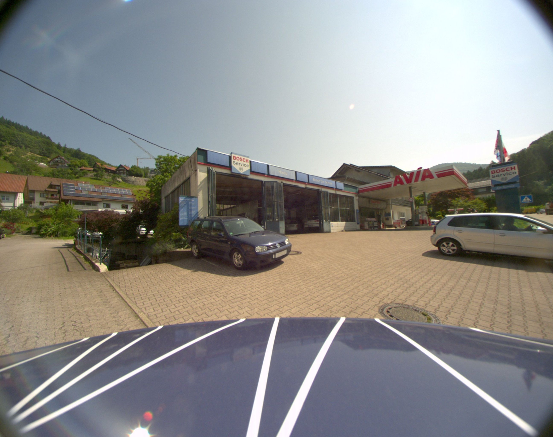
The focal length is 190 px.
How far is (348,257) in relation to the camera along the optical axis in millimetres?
7226

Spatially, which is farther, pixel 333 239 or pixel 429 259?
pixel 333 239

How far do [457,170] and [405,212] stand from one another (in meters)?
18.3

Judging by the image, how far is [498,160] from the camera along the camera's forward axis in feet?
47.0

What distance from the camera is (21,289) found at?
4.88 meters

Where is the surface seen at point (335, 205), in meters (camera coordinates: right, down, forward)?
(6.50, -1.74, 21.69)

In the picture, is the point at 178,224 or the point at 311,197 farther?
the point at 311,197

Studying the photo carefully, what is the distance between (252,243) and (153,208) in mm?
14078

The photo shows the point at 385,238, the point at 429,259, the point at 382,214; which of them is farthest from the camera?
the point at 382,214

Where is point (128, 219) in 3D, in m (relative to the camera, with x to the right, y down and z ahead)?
(-11.59, -0.11, 15.12)

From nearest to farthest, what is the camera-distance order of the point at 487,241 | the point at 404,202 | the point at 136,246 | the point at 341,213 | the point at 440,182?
1. the point at 487,241
2. the point at 136,246
3. the point at 440,182
4. the point at 341,213
5. the point at 404,202

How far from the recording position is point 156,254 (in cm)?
870

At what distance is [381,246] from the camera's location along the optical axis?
30.8 feet

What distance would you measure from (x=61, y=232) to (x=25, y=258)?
25228 mm

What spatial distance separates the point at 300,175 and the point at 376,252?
8844 millimetres

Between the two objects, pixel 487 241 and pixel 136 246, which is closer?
pixel 487 241

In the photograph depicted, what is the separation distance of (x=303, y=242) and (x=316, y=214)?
14831 millimetres

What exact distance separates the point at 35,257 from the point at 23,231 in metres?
43.0

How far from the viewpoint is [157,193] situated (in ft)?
138

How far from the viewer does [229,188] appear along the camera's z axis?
1502 centimetres

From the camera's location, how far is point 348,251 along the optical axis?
828 centimetres

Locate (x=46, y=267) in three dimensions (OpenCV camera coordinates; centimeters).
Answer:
(-864, 176, 725)

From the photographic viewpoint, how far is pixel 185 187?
12117 mm
